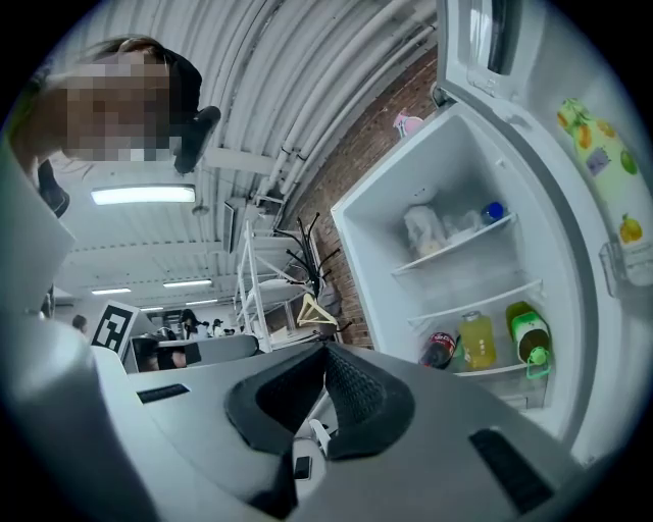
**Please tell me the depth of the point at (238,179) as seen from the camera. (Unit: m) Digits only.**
1.681

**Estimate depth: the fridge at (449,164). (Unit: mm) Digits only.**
329

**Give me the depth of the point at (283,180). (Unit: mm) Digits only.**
1578

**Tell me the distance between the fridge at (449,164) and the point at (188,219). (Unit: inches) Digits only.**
120.5

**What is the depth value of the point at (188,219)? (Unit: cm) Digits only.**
193.3

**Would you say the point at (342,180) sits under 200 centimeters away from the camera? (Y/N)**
Y.

